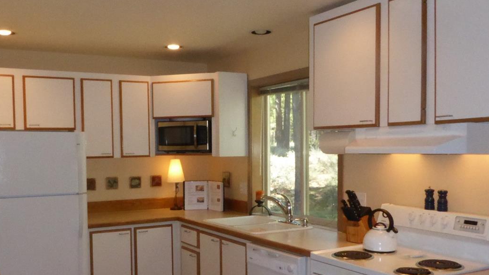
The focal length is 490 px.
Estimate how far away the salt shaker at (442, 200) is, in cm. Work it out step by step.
Edge pixels: (442, 189), (442, 211)
Actual size ≈ 12.5 cm
Size in pixels = 211 − 189 = 22 px
Depth = focal length × actual size ÷ size in pixels = 490 × 12.5 ÷ 22 = 278.4 cm
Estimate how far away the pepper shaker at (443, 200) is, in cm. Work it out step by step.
Edge pixels: (442, 189), (442, 211)
Actual size ≈ 12.5 cm
Size in pixels = 211 − 189 = 22 px
Depth = focal length × actual size ÷ size in pixels = 490 × 12.5 ÷ 22 = 278.4 cm
